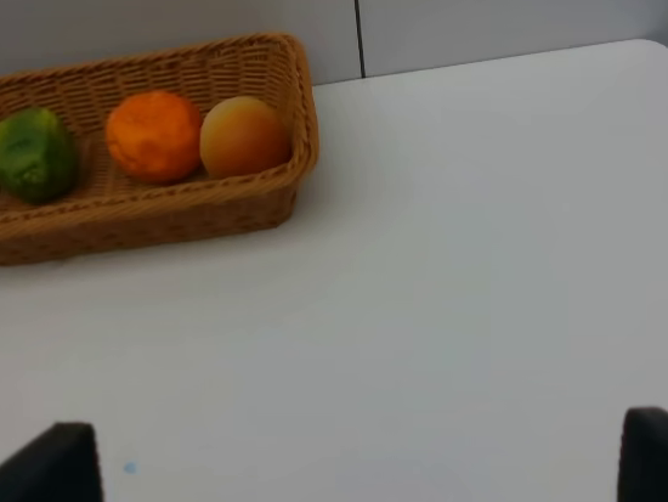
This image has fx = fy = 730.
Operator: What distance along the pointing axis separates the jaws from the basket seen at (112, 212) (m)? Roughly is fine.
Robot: 0.37 m
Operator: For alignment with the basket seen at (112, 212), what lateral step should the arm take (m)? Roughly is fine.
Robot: Left by 0.15 m
